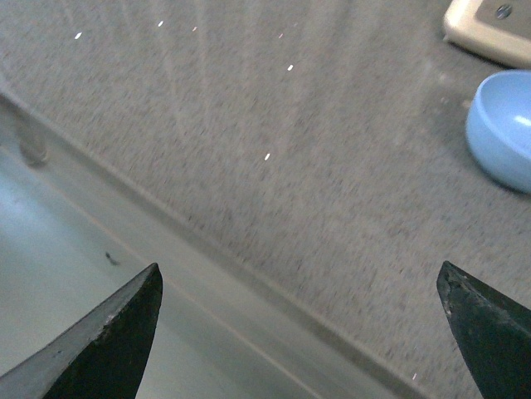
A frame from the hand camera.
Input: Is the bowl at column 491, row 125 further left than the gripper is?
Output: No.
Input: How far in front of the tool tip does the bowl sit along the gripper's axis, ignoring sideways offset? Reply in plain English.
Output: About 18.9cm along the axis.
